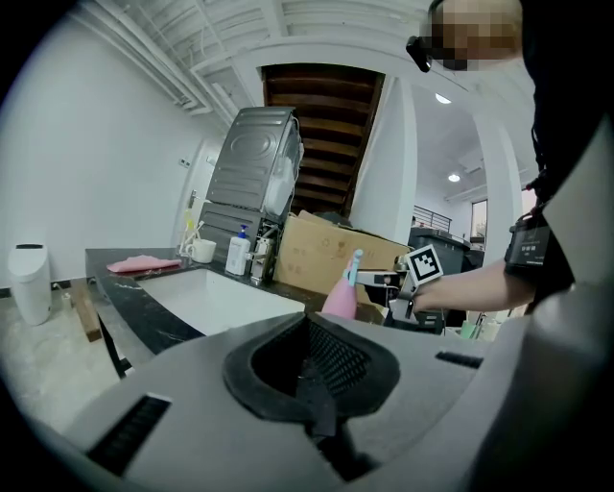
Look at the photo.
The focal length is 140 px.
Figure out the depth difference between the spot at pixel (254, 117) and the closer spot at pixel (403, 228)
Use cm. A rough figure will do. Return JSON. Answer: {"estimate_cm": 13}
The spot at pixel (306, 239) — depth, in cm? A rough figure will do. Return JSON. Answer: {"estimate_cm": 57}
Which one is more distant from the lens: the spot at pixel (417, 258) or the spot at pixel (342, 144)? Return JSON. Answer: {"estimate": "spot at pixel (342, 144)"}
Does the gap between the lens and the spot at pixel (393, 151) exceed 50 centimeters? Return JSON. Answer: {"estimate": true}
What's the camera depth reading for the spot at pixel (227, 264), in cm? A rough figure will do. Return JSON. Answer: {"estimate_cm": 55}
